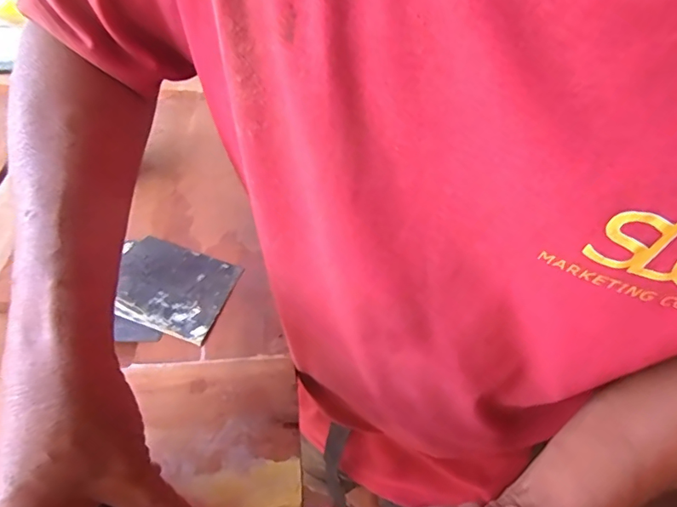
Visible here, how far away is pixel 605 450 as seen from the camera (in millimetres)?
294

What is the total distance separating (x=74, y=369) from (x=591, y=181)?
0.26 meters

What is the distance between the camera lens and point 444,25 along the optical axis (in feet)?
0.61

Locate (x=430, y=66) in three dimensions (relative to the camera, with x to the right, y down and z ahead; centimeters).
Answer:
(3.9, -7.8, 20.2)

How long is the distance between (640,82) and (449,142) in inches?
3.07

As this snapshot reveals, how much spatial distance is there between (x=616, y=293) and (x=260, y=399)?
0.816ft

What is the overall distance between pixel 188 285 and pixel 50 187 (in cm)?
16.7

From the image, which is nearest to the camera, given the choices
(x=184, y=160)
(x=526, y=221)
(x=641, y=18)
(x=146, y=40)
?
(x=641, y=18)

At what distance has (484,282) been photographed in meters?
0.27

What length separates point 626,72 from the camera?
170 mm

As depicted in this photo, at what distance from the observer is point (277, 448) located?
1.098 feet

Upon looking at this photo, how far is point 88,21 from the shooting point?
11.87 inches

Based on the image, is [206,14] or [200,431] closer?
[206,14]

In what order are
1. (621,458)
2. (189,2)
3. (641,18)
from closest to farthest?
(641,18)
(189,2)
(621,458)

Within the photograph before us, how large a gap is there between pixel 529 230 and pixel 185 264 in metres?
0.33

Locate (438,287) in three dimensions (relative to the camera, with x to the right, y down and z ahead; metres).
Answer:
(0.057, 0.020, 0.274)

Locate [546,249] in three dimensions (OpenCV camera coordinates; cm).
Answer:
(10.2, -0.2, 23.3)

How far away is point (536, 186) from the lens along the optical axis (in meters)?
0.21

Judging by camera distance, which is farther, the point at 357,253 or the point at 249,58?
the point at 357,253

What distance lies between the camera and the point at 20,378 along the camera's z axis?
242 millimetres

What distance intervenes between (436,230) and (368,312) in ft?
0.22

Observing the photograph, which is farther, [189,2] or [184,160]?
[184,160]

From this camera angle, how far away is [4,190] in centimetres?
54.2
